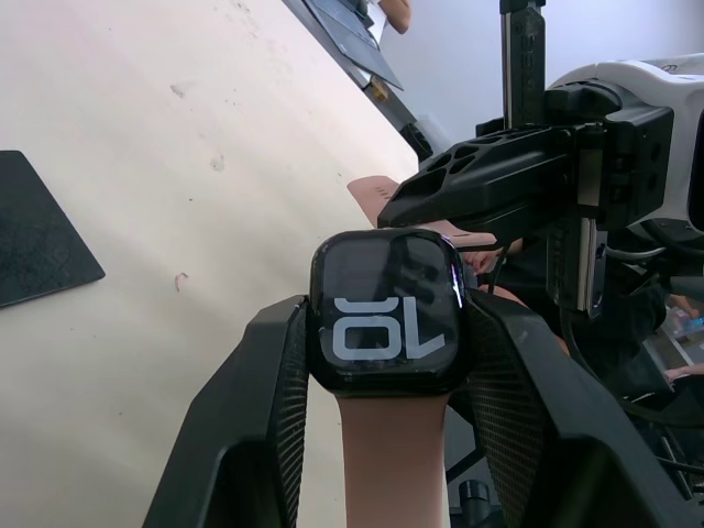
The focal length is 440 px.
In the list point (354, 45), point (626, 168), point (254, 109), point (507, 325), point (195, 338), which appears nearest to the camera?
point (507, 325)

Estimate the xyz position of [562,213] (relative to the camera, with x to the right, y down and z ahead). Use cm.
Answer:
(7.5, -1.8, 15.5)

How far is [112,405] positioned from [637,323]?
0.977m

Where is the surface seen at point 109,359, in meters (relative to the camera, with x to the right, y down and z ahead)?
(-0.087, 0.034, 0.154)

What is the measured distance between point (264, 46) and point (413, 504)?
45.1 centimetres

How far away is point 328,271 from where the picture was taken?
98 millimetres

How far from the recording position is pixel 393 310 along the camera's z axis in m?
0.092

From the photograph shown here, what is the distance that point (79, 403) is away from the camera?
138mm

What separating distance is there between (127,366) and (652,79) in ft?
0.691

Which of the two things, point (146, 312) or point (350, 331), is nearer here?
point (350, 331)

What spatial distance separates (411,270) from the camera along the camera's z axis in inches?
3.82

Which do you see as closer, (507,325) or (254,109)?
(507,325)

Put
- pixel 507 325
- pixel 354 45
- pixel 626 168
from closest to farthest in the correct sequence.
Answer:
1. pixel 507 325
2. pixel 626 168
3. pixel 354 45

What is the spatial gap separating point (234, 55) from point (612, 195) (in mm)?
341

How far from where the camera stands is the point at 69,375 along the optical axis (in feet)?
0.463

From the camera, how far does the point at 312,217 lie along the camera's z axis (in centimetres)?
31.9

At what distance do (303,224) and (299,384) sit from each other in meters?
0.228

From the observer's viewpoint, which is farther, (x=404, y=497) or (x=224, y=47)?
(x=224, y=47)

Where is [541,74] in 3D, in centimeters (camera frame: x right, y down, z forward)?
(6.5, -6.6, 14.9)

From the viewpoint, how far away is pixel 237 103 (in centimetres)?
33.1

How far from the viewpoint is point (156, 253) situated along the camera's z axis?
0.641 ft

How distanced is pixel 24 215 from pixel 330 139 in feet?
1.019

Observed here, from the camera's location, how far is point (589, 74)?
0.167 meters
